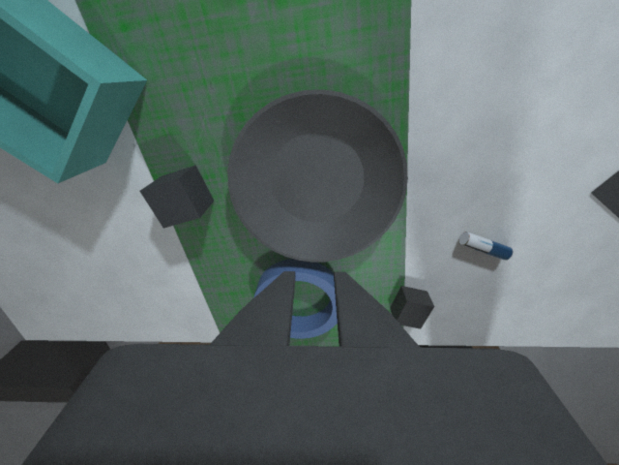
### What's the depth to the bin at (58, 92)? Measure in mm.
Around 230 millimetres.

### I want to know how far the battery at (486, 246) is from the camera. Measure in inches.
Around 10.8 inches.

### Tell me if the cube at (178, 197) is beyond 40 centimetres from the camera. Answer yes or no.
No.

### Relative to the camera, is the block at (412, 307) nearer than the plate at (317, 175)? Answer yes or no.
No.

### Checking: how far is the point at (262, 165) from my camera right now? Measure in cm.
Around 24.8 centimetres.

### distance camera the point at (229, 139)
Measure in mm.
Around 247 millimetres.

